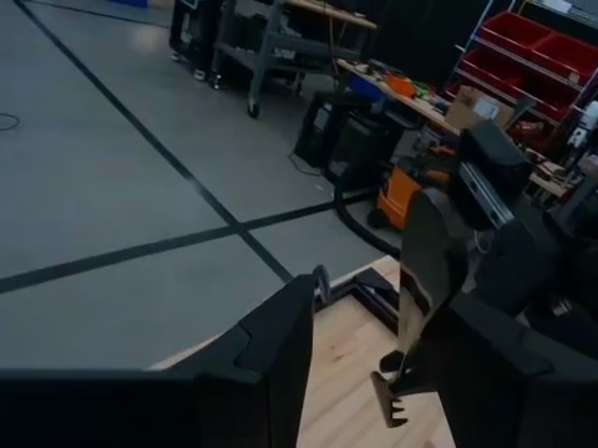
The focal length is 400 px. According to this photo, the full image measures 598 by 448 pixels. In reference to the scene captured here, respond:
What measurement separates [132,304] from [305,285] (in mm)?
1690

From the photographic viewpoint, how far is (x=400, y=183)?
2.661m

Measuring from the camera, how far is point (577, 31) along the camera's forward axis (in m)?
3.699

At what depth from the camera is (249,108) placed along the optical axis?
3703 mm

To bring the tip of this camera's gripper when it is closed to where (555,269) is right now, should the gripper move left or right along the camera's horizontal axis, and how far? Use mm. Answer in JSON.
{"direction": "right", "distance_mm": 78}

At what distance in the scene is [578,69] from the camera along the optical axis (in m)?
3.431

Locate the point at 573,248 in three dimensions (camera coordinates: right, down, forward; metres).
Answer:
(0.110, 0.010, 0.152)

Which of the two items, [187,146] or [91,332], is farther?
[187,146]

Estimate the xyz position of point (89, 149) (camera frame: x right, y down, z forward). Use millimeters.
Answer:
(-1197, -425, 2422)

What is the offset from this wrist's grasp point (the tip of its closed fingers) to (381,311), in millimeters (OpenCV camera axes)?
(128, 136, 598)

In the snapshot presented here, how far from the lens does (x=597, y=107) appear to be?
6.614 ft

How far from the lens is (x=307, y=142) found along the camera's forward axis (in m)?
3.236

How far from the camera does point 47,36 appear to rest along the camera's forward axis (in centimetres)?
358.2

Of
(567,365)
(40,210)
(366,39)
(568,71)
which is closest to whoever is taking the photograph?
(567,365)

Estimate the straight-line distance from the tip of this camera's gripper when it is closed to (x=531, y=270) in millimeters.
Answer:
80

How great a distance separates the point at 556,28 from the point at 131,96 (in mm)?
4022

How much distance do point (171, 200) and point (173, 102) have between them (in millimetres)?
1406

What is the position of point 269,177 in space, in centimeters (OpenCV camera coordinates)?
(-19.6, -32.5, 284.8)

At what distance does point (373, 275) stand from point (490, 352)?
719 mm

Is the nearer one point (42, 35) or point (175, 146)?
point (175, 146)

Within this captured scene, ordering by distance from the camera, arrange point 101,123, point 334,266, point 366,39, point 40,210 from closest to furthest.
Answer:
point 40,210 → point 334,266 → point 101,123 → point 366,39

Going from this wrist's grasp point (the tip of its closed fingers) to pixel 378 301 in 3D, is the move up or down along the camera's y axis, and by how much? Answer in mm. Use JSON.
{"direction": "down", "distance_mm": 121}

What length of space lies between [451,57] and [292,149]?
89.67 inches

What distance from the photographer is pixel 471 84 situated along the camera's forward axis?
4.103m

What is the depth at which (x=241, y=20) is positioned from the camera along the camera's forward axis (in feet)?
12.293

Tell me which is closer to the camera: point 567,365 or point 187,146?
point 567,365

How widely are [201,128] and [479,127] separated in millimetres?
3123
